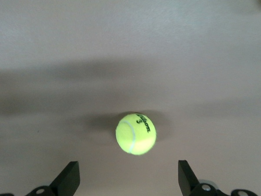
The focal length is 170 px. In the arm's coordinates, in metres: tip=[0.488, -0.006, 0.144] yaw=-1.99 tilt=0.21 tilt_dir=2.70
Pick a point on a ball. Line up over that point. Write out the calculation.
Ball: pixel (136, 133)
Spot straight below the gripper: (132, 120)
Error right in the picture ≈ 0.006 m
Error up in the picture ≈ -0.017 m
Picture right, in the arm's axes = (cos(yaw), sin(yaw)) = (cos(-1.99), sin(-1.99)) = (-0.407, -0.913)
Picture up, in the arm's axes = (-sin(yaw), cos(yaw)) = (0.913, -0.407)
Move = error right * picture right + error up * picture up = 0.006 * (-0.407, -0.913) + (-0.017) * (0.913, -0.407) = (-0.018, 0.001) m
Goal = tip + move = (0.488, -0.006) + (-0.018, 0.001) = (0.470, -0.005) m
Length of the move = sqrt((-0.018)^2 + 0.001^2) = 0.018 m
Lined up already (within 0.02 m)? 0.018 < 0.02, so yes
